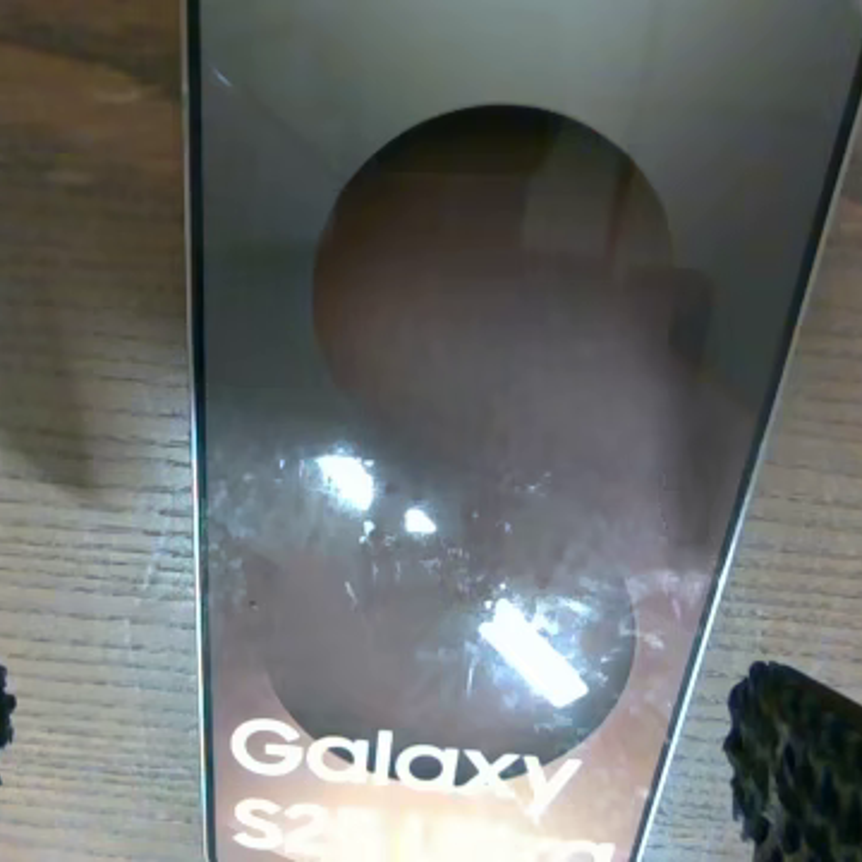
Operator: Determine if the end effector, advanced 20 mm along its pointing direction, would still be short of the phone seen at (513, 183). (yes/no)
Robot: Yes
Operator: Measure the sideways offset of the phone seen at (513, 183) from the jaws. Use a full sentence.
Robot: Taken left-right from the claw, the phone seen at (513, 183) is located 20 mm right.
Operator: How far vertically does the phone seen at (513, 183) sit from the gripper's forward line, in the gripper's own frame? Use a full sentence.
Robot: In the tool frame, the up-or-down offset from the tool line to the phone seen at (513, 183) is 57 mm up.
